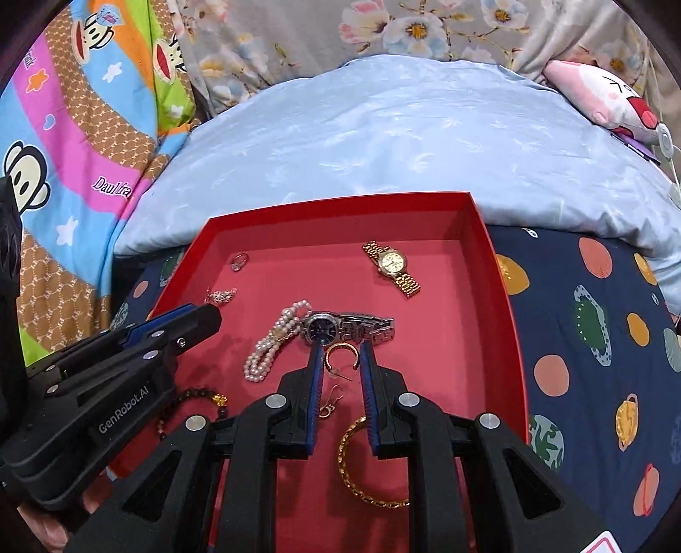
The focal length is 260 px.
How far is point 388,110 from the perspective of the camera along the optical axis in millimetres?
375

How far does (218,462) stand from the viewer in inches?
2.43

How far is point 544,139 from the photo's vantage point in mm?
261

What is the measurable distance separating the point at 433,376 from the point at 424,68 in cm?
85.9

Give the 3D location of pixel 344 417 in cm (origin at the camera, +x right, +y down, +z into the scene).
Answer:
(0.1, 7.9, 14.4)

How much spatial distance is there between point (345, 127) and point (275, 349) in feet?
1.093

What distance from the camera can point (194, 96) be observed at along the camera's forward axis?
636 millimetres

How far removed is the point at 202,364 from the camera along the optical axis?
18.6cm

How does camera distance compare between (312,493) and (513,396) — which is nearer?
(513,396)

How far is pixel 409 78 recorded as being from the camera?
0.541 meters

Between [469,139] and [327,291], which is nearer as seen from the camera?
[327,291]

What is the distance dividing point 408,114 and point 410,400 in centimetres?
42.5

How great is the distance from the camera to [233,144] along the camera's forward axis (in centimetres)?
41.2

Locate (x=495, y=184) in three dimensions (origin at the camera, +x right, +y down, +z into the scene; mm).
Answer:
(144, -96, 204)

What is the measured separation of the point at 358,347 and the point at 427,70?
0.830 metres

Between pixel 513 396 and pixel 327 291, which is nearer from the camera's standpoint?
pixel 513 396

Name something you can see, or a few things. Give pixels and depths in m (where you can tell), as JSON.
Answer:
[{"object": "gold hoop earring", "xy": [341, 357]}, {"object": "pearl bracelet", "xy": [269, 344]}, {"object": "gold chain bangle", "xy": [353, 463]}, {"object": "silver watch", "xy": [341, 329], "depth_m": 0.172}, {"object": "small drop earring", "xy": [329, 402], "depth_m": 0.152}]

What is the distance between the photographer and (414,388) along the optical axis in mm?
147
